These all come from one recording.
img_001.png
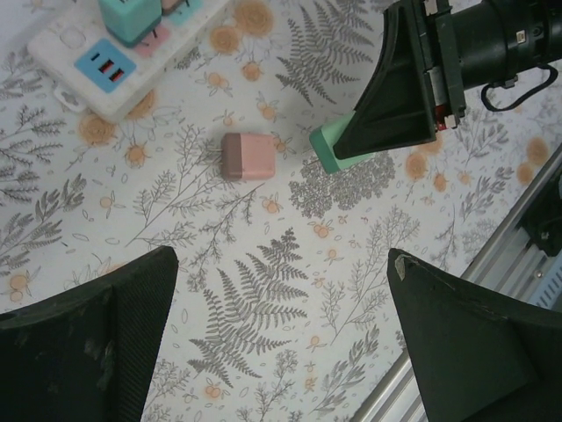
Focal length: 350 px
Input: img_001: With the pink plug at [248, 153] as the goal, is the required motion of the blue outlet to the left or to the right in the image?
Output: right
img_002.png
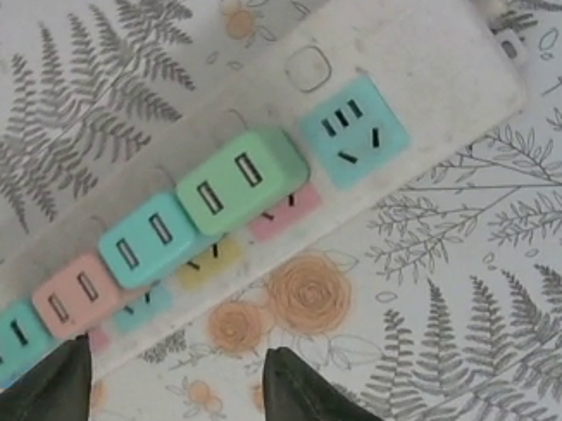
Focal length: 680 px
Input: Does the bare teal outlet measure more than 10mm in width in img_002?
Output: yes
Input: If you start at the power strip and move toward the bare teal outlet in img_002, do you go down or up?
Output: down
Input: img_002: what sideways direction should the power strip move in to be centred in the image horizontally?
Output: left
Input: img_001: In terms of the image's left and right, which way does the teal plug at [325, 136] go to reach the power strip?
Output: left
